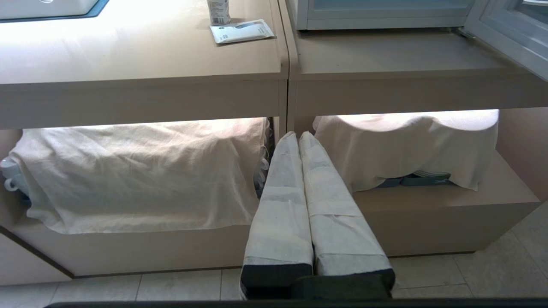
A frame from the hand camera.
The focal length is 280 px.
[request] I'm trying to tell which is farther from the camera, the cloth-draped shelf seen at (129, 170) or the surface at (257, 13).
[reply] the cloth-draped shelf seen at (129, 170)
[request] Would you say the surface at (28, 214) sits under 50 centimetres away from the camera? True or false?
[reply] false
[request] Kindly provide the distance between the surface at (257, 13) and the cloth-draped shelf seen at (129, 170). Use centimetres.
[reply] 55.2 centimetres
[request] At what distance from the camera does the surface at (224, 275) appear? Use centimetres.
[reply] 111.7 centimetres
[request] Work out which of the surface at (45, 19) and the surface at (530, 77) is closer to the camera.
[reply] the surface at (530, 77)
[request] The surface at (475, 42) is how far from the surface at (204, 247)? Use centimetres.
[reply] 94.4 centimetres
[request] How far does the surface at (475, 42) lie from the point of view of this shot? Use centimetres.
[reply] 56.5 centimetres
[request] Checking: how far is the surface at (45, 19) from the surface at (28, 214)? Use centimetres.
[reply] 55.2 centimetres
